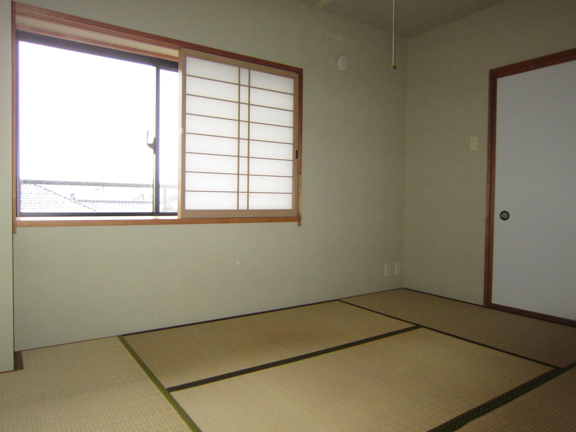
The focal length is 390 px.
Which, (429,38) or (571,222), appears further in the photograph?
(429,38)

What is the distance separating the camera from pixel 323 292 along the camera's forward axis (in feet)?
12.3

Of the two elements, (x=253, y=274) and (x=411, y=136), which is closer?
(x=253, y=274)

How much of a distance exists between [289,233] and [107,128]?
1.86 metres

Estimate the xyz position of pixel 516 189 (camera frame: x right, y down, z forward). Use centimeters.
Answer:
(202, -23, 341)

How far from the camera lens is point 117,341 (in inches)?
102

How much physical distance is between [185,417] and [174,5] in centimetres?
271

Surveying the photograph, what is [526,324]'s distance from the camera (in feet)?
10.2

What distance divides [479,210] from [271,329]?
2306 millimetres

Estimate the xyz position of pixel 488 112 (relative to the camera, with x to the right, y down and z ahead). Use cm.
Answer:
(187, -97, 361)

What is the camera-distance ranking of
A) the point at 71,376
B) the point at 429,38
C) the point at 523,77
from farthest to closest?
the point at 429,38 > the point at 523,77 > the point at 71,376

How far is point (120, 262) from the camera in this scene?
269 cm

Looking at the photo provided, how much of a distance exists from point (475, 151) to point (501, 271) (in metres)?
1.16

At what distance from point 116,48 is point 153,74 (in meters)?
0.32

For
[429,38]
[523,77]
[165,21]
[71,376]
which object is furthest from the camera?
[429,38]

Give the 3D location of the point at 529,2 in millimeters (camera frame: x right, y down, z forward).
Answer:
(2057, -1815, 3291)

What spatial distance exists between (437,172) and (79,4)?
11.3 ft

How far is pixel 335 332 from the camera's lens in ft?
9.21

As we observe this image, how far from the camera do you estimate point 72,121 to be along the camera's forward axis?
3.14m

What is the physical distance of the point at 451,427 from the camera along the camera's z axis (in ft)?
5.34

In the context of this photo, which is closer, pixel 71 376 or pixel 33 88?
pixel 71 376

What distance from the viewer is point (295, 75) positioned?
348 centimetres

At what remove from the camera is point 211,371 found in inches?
84.0
